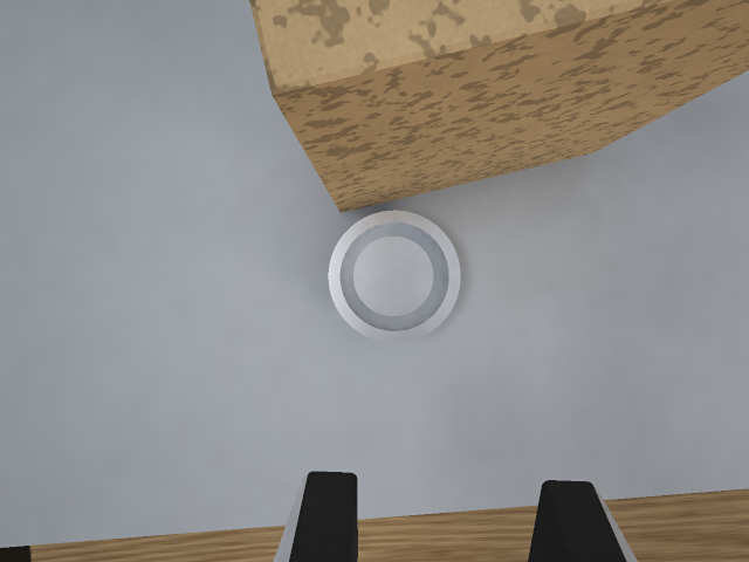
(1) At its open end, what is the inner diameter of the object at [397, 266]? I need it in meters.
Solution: 0.04
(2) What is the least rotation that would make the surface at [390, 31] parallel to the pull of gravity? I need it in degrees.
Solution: 90
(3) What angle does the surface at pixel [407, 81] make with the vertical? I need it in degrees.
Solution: 0
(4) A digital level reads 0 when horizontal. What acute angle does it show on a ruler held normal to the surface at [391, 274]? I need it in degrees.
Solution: 90
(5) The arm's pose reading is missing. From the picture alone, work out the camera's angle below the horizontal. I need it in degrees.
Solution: 89
